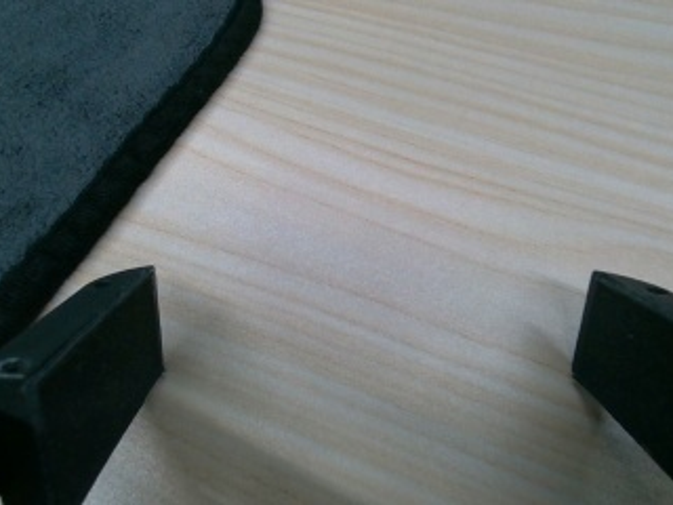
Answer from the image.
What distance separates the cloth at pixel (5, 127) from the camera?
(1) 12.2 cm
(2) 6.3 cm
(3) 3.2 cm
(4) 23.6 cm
(1) 12.2 cm
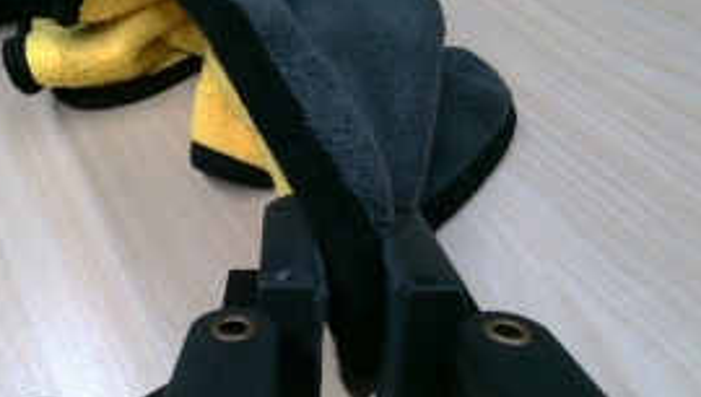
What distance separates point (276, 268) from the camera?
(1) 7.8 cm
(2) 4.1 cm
(1) 7.8 cm
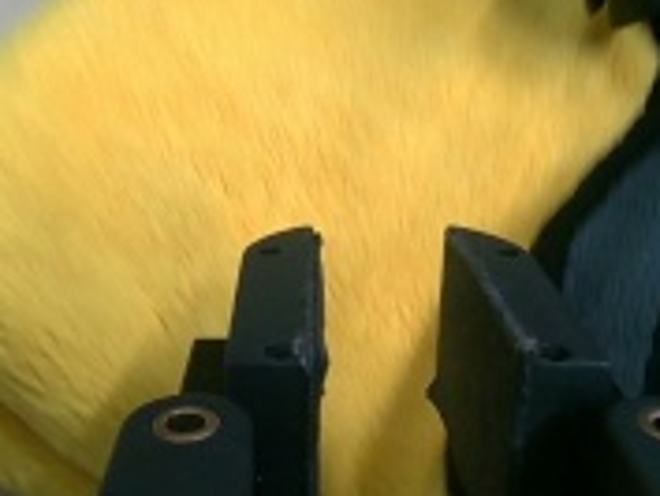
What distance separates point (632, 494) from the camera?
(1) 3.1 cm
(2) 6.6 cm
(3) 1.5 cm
(2) 6.6 cm
